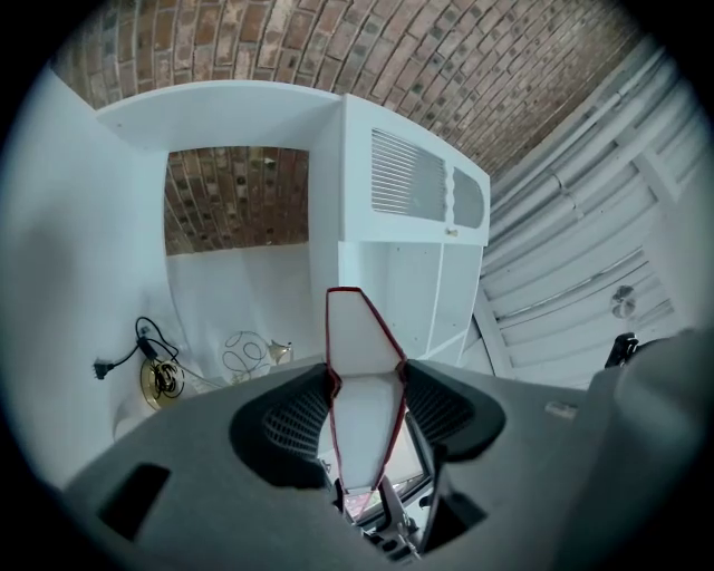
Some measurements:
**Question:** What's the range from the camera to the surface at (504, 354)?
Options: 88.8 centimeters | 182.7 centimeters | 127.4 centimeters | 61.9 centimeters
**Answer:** 127.4 centimeters

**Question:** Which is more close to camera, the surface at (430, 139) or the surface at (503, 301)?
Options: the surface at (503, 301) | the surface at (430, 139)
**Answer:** the surface at (430, 139)

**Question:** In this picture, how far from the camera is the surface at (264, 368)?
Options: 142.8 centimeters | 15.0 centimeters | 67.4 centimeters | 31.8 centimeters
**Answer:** 31.8 centimeters

